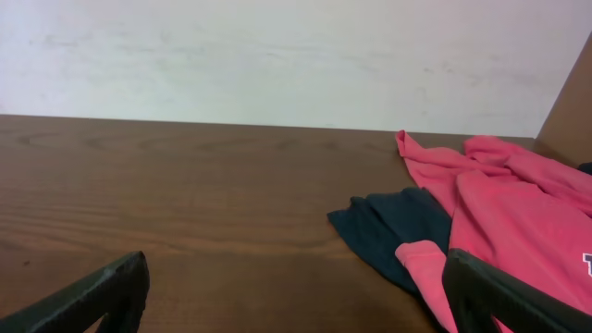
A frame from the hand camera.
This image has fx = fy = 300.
lateral correction for the navy garment seen at (387, 220) = right
viewer distance to the navy garment seen at (387, 220) = 0.347 m
